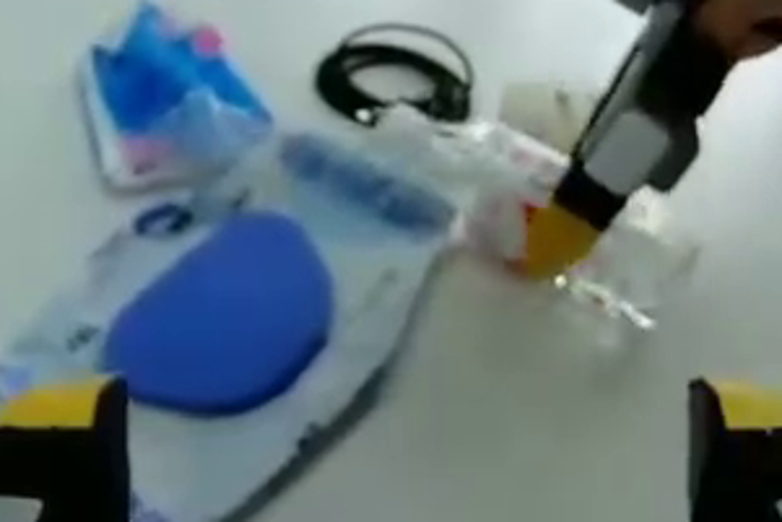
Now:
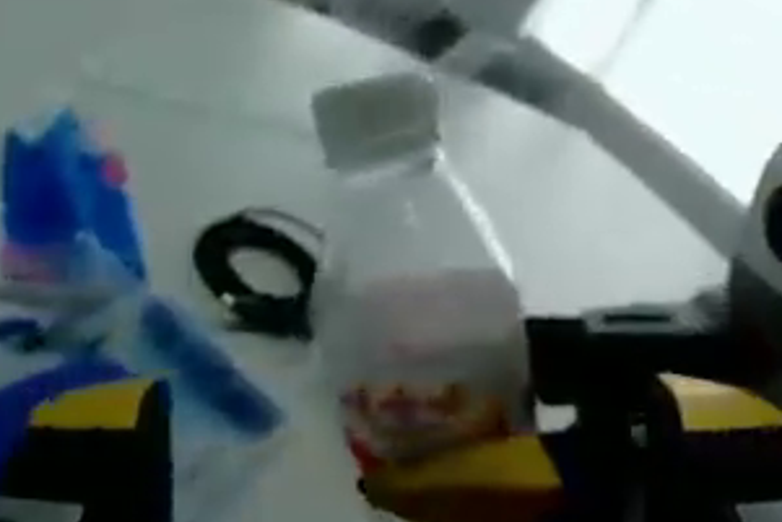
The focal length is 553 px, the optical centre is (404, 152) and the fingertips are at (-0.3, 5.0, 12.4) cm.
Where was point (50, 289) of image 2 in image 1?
[179, 168]
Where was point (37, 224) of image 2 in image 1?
[147, 113]
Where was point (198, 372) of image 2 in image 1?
[355, 190]
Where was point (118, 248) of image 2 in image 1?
[238, 102]
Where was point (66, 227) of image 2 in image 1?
[176, 104]
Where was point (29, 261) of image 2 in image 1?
[151, 148]
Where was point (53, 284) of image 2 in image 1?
[180, 162]
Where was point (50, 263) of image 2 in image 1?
[172, 143]
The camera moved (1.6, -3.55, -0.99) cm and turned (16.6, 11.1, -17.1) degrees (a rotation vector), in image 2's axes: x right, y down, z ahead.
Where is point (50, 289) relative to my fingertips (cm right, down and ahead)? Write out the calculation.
Same point in image 1: (179, 168)
Lens distortion: too large to triangulate
Depth ≈ 24.5 cm
Right of the camera ≈ -18.9 cm
Down from the camera ≈ 7.3 cm
From the fingertips = (right, down, depth) − fingertips = (-18.9, 7.3, 24.5) − (-0.3, 5.0, 12.4) = (-18.6, 2.3, 12.1) cm
Between the fingers? no
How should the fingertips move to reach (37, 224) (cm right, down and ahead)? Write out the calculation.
Same point in image 1: (147, 113)
Lens distortion: too large to triangulate
Depth ≈ 25.9 cm
Right of the camera ≈ -20.6 cm
Down from the camera ≈ 4.0 cm
From the fingertips = (right, down, depth) − fingertips = (-20.6, 4.0, 25.9) − (-0.3, 5.0, 12.4) = (-20.3, -1.0, 13.5) cm
Between the fingers? no
